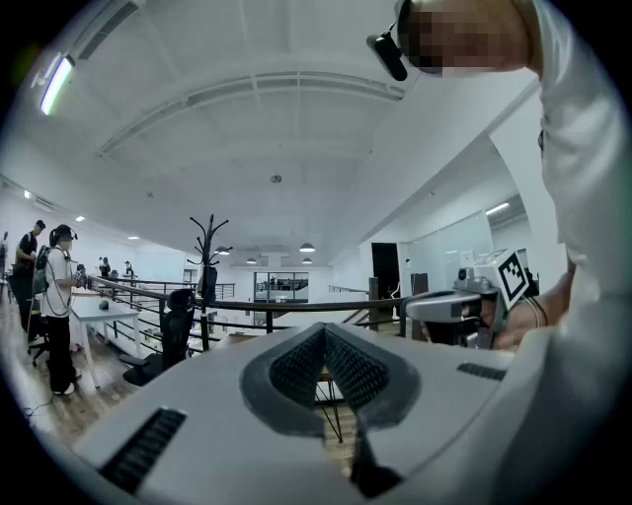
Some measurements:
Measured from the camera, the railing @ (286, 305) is 136 centimeters away.
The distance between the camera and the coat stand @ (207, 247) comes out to 99 centimeters.
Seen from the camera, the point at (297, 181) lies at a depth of 335 centimeters.
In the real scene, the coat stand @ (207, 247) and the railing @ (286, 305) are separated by 86 centimeters, point to point.
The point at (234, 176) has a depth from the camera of 298 centimeters.
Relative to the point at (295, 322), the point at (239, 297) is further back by 379 centimeters.
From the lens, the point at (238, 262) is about 653 centimeters away.
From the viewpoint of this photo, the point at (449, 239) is 282 centimeters away.
